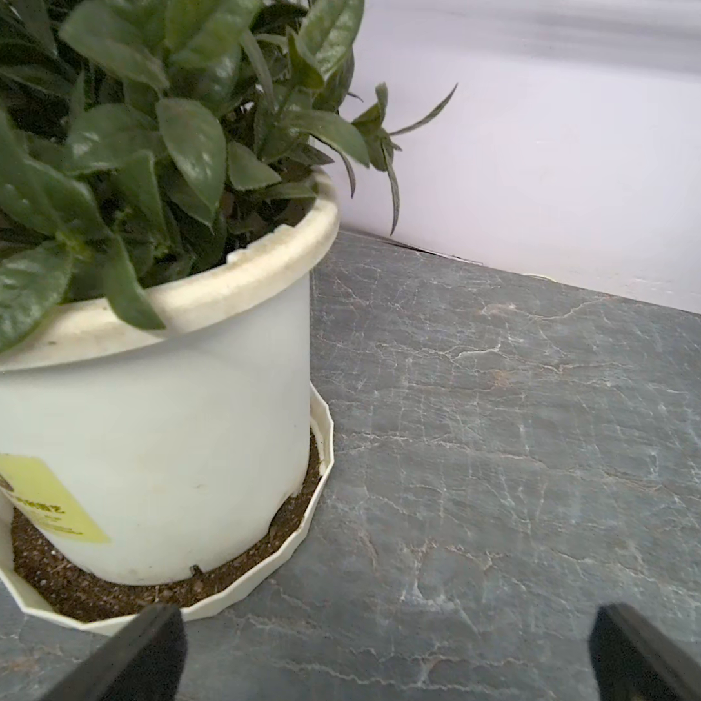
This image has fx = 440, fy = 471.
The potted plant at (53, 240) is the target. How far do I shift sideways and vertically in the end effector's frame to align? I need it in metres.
0.075 left / 0.070 up
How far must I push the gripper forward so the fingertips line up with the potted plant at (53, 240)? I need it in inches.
1.6
